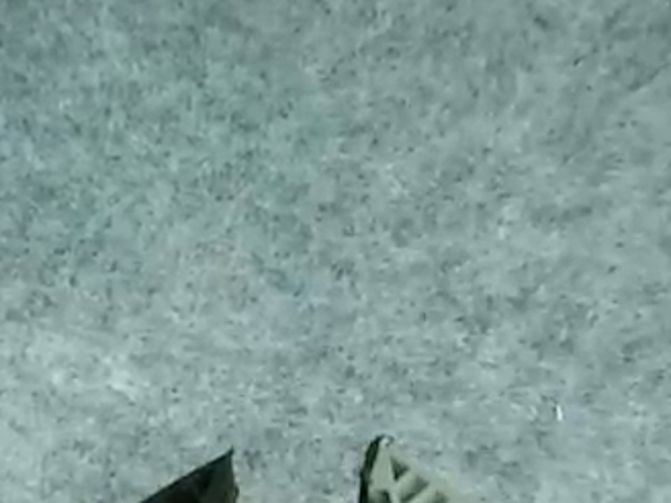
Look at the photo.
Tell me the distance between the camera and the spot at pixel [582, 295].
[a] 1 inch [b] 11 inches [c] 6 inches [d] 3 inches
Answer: c
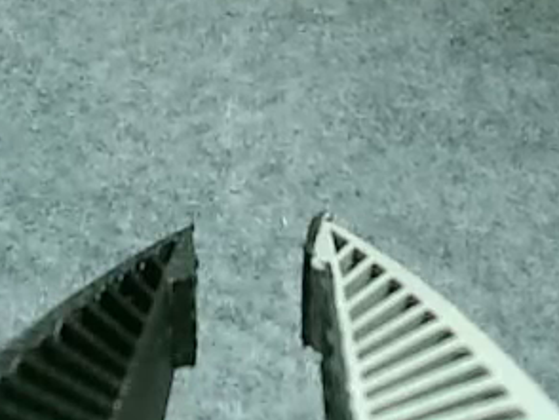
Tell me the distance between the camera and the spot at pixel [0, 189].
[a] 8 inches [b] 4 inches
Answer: a
